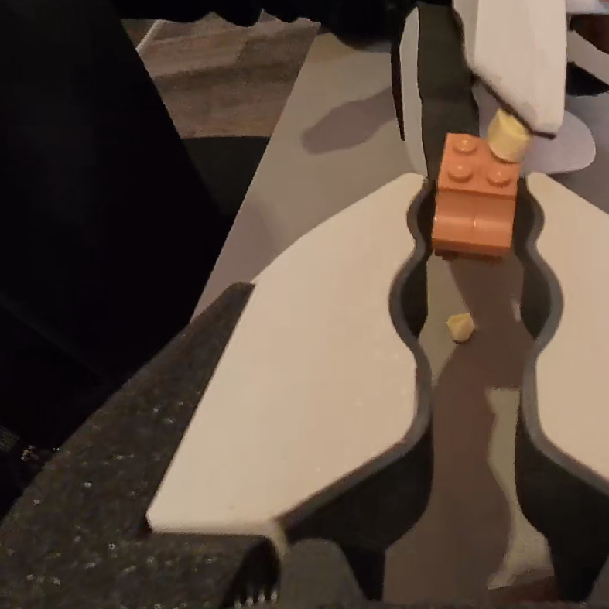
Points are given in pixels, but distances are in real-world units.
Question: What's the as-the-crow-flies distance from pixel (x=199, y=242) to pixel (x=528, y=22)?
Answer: approximately 0.300 m

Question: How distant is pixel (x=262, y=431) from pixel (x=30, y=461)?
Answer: approximately 0.261 m

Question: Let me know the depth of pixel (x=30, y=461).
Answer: approximately 0.313 m

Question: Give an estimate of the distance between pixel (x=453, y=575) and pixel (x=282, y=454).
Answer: approximately 0.134 m

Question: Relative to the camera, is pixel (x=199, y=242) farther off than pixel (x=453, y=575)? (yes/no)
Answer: yes

